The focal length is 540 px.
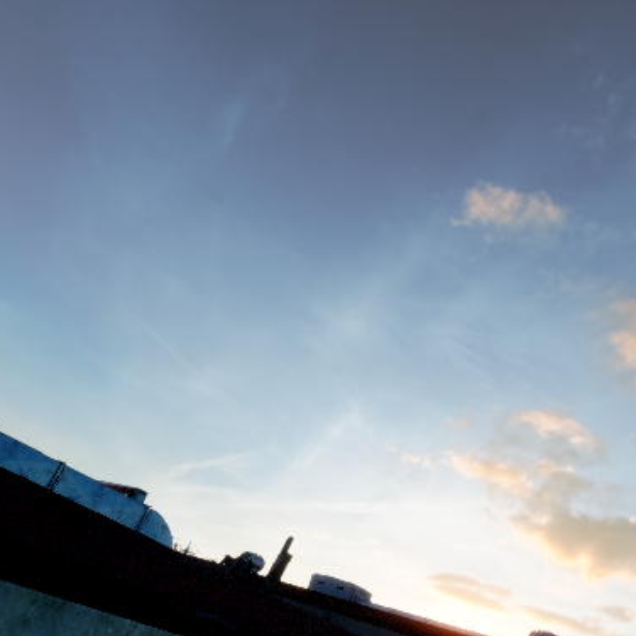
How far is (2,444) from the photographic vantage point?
4478mm

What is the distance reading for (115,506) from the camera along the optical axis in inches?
201

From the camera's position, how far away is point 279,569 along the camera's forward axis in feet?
34.1

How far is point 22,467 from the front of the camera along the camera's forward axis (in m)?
4.56

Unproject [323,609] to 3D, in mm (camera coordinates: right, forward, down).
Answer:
(127, 9304, 5470)

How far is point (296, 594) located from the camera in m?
9.77

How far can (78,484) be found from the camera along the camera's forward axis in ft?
16.0

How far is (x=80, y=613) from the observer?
1.76 meters

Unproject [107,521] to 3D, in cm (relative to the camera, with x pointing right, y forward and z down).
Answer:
(-69, 178, 70)

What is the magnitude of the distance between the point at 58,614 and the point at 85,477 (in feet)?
11.5

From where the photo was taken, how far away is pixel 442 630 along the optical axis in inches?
310

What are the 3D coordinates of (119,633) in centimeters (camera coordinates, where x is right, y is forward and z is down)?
(-71, 185, 115)

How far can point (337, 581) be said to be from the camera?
1350 cm
